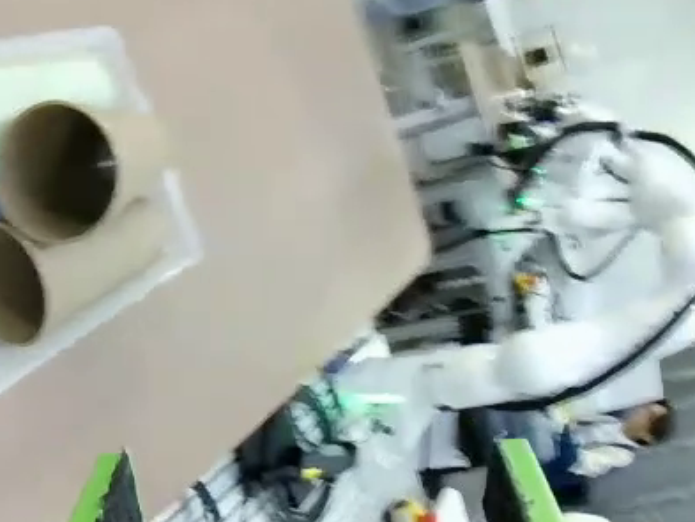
Query: Report the depth value at the spot at pixel (335, 186).
Result: approx. 118.0cm
Query: If you measured straight from the spot at pixel (625, 340) to the spot at pixel (269, 445) with a ruler, what would you get?
Result: approx. 60.3cm
Query: how about the spot at pixel (269, 445), is it farther than 200cm from the camera
Result: no
Query: Tell which is farther away: the spot at pixel (338, 422) or the spot at pixel (45, 494).
Result: the spot at pixel (338, 422)
